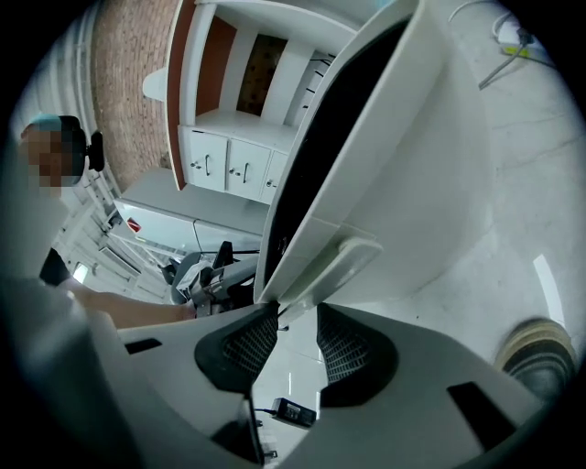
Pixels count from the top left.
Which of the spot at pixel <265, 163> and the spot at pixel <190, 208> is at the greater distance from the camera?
spot at pixel <190, 208>
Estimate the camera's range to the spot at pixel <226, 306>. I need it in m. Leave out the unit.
0.209
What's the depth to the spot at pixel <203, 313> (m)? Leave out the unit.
0.167
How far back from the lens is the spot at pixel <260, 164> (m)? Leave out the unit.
0.565
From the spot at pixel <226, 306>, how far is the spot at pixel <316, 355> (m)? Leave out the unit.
0.360
